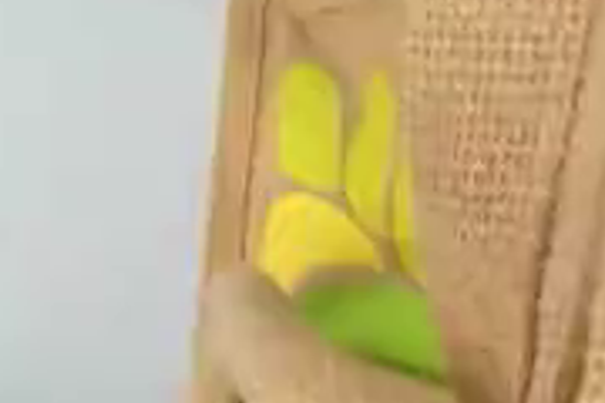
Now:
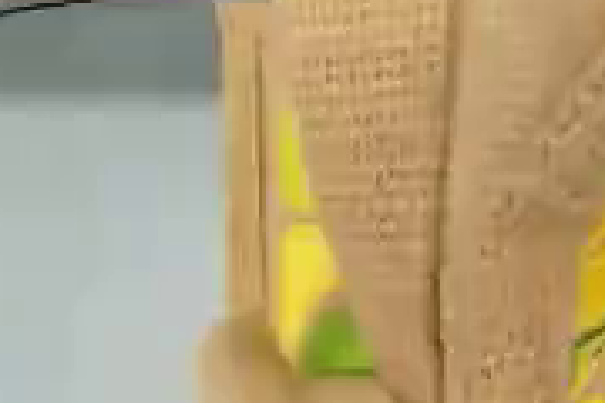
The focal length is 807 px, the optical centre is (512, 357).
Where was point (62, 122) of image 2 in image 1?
out of view
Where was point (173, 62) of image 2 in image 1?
out of view
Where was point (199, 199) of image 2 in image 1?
out of view
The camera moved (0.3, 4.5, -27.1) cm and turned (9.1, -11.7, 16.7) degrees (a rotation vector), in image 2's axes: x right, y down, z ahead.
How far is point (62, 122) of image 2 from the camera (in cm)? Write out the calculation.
In image 1: out of view, so can't triangulate
Depth ≈ 103.0 cm
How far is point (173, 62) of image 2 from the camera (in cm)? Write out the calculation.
In image 1: out of view, so can't triangulate
Depth ≈ 102.2 cm
